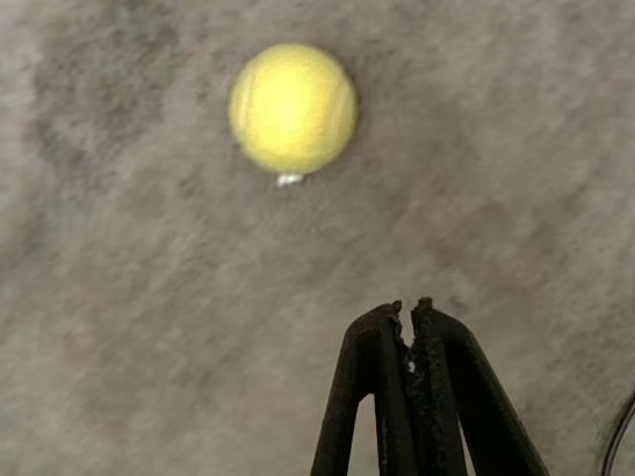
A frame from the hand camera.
- the yellow-green tennis ball at [293, 101] grasp width (millimetres): 64
- depth of the yellow-green tennis ball at [293, 101] (millimetres): 369
